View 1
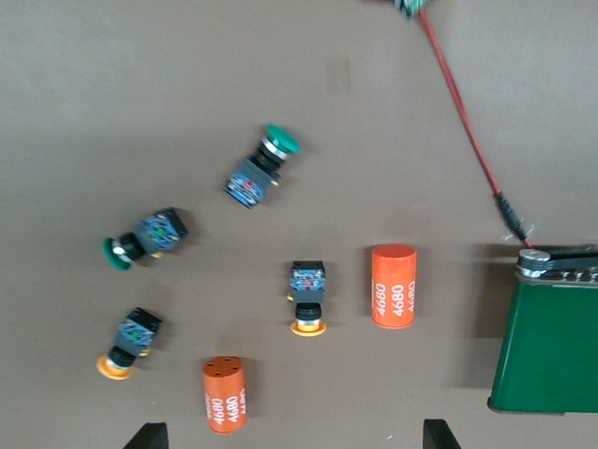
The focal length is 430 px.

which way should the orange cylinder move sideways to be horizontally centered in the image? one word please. left
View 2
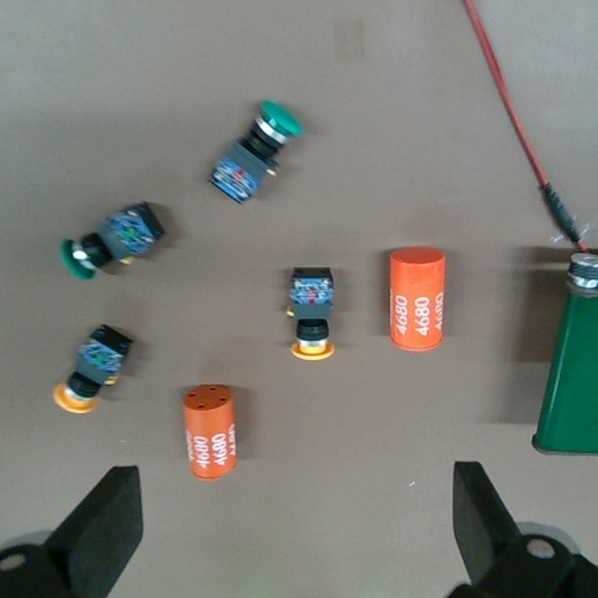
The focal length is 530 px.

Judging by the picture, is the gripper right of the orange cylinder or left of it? left
